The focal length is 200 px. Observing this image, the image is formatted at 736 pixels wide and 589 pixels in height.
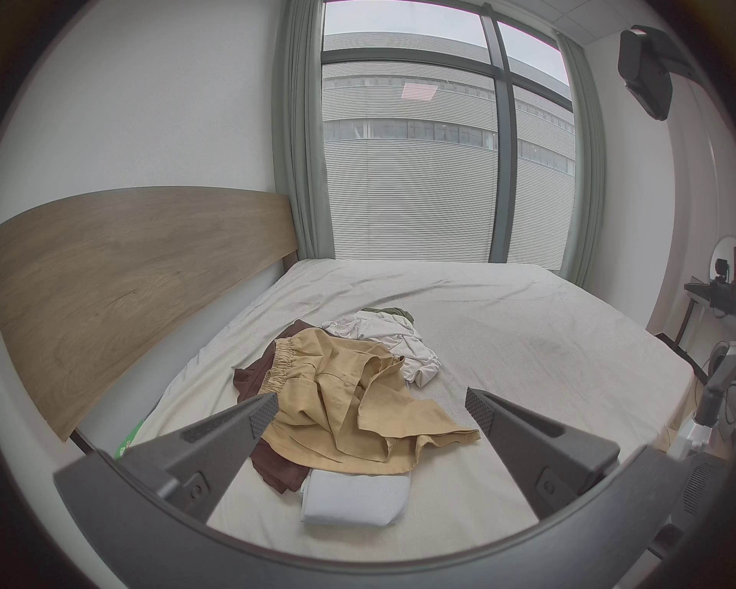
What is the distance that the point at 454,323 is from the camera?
0.633 meters

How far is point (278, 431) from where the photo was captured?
0.789 feet

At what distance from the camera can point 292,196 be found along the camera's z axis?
1211 mm

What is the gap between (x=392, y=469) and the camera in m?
0.235

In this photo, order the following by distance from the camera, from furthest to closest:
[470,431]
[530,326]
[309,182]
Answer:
1. [309,182]
2. [530,326]
3. [470,431]

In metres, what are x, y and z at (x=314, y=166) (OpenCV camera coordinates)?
(-0.336, -0.818, 1.114)

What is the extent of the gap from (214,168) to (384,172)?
3.573 feet

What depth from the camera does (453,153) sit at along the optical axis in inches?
47.85

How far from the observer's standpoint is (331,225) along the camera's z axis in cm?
133.5

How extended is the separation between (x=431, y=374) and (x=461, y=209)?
4.615 ft

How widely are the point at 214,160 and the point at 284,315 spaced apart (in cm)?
70.4

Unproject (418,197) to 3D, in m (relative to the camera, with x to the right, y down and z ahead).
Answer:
(0.380, -0.721, 1.354)

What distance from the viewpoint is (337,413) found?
0.879 ft

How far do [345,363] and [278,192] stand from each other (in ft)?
4.357

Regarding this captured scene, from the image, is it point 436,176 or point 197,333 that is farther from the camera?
point 436,176

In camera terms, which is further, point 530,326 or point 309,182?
point 309,182

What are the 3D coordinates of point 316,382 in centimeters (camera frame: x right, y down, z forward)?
(-8.1, 13.8, 29.3)

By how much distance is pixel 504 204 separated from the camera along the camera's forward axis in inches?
50.23

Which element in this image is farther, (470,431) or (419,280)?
(419,280)

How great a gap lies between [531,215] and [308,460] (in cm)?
198.0

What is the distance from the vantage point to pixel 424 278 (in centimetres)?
103.3

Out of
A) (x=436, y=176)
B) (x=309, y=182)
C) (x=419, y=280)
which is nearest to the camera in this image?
(x=419, y=280)

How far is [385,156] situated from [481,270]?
103.6 centimetres
